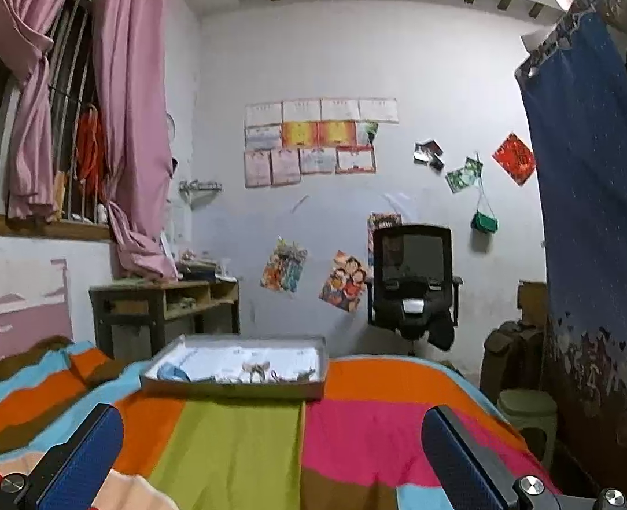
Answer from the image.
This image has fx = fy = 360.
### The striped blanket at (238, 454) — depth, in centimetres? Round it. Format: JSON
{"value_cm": 46}

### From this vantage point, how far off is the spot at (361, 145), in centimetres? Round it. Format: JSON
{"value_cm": 255}

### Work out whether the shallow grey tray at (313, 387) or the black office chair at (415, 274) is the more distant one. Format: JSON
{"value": "black office chair"}

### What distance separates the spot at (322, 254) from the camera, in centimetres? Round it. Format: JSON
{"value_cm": 254}

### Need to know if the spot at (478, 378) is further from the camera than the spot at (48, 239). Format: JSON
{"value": true}

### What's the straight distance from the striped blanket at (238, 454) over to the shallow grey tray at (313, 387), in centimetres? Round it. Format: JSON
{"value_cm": 17}

